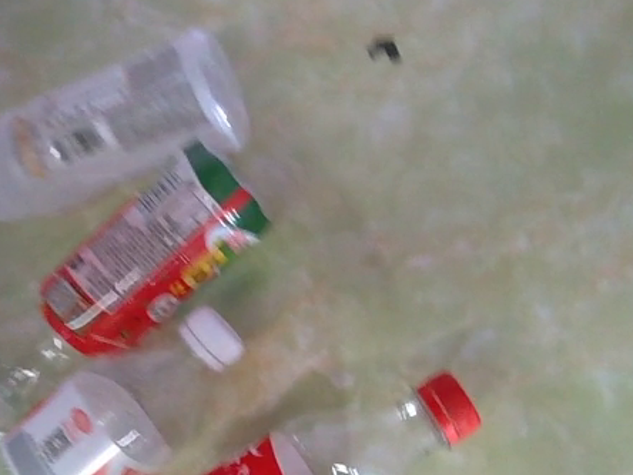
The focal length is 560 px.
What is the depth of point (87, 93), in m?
0.310
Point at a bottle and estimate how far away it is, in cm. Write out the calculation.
Pixel: (107, 127)
Edge pixels: (60, 88), (103, 188)
Size in pixels = sqrt((103 - 60)**2 + (188 - 88)**2) = 109 px
Real size ~ 6.0 cm
Distance from the camera = focal length * real size / size in pixels = 560 * 6.0 / 109 = 30.8 cm
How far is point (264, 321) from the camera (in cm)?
31.7
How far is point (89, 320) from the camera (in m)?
0.282
